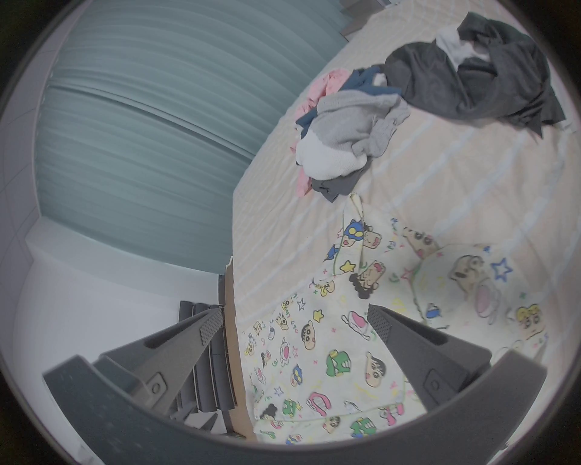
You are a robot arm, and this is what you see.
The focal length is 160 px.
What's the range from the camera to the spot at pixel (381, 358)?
0.153m.

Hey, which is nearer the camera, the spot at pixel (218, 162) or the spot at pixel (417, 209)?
The spot at pixel (417, 209).

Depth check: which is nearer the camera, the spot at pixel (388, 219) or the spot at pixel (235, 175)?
The spot at pixel (388, 219).

